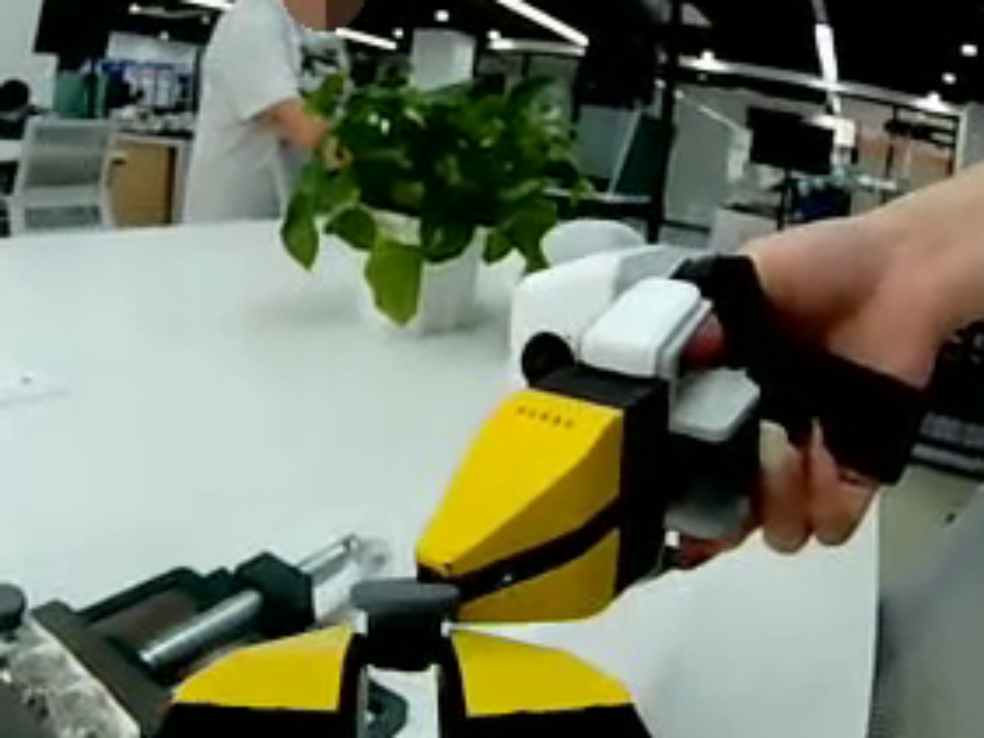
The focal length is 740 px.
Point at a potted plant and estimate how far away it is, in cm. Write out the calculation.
Pixel: (442, 183)
Opposite edges: (292, 203), (562, 207)
Size in the image = √((562 − 292)² + (207 − 203)²) = 270 px
True size ≈ 29.2 cm
Distance = focal length × true size / size in the image = 740 × 29.2 / 270 = 80.0 cm
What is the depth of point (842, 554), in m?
0.406
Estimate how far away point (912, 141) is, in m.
4.543
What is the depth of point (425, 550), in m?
0.124
